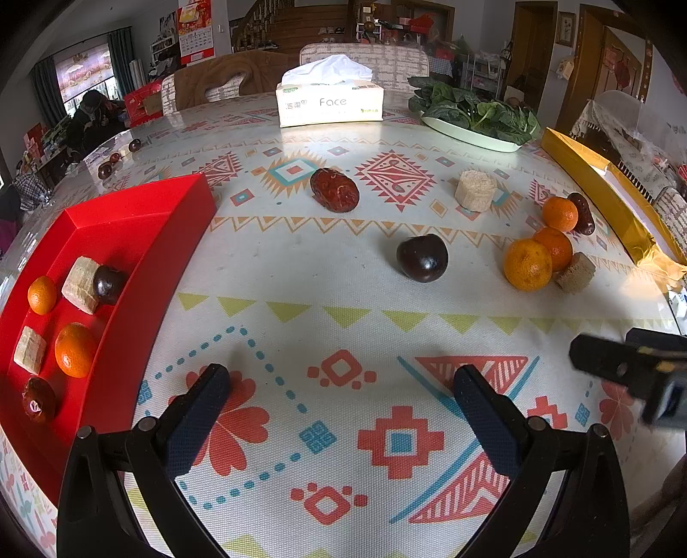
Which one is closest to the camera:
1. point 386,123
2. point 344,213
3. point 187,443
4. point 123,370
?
point 187,443

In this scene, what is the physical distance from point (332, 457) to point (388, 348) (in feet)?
0.190

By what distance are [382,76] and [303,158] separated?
0.682 m

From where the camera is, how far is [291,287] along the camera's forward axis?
0.146m

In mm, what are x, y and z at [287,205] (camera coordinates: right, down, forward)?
(-42, -64, 191)

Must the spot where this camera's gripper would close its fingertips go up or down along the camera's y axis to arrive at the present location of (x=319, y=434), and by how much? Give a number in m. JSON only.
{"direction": "down", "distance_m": 0.027}

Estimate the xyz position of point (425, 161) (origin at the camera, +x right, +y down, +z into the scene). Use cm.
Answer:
(8.5, -13.2, 24.0)

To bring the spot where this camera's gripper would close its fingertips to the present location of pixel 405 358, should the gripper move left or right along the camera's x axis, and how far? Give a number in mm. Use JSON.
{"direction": "right", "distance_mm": 31}

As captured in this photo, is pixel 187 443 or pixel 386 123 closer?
pixel 187 443

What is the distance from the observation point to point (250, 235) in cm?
17.2

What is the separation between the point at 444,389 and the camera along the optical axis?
0.365 ft

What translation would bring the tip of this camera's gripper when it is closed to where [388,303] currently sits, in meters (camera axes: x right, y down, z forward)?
(0.025, -0.027, 0.009)

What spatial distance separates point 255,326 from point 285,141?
23.8 centimetres

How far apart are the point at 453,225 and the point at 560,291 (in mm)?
97

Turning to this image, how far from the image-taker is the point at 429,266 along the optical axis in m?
0.132

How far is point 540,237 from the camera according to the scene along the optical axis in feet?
0.475

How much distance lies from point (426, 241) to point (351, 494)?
0.127 meters

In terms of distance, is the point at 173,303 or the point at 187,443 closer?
the point at 187,443

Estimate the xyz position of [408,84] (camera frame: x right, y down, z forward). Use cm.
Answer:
(21.1, -66.0, 64.1)

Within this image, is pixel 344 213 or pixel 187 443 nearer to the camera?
pixel 187 443

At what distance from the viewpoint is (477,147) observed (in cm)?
28.3

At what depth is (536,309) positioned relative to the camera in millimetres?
136

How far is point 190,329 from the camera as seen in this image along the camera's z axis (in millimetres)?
129

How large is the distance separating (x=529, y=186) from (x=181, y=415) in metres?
0.352

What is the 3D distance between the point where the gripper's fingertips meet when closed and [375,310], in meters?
0.030

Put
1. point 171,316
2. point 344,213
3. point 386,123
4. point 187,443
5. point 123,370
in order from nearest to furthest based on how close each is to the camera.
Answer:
point 187,443 → point 123,370 → point 171,316 → point 344,213 → point 386,123

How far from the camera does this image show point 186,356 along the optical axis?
119mm
